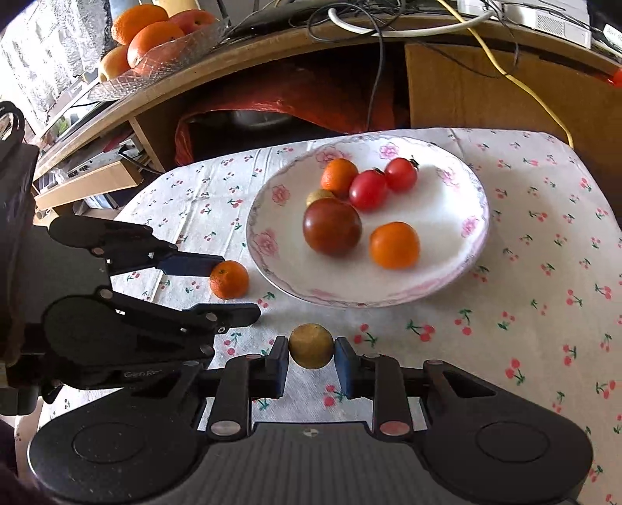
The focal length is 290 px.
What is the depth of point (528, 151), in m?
0.22
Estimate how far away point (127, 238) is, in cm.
17.0
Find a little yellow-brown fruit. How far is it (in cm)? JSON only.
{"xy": [311, 346], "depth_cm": 13.8}
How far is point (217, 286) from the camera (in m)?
0.21
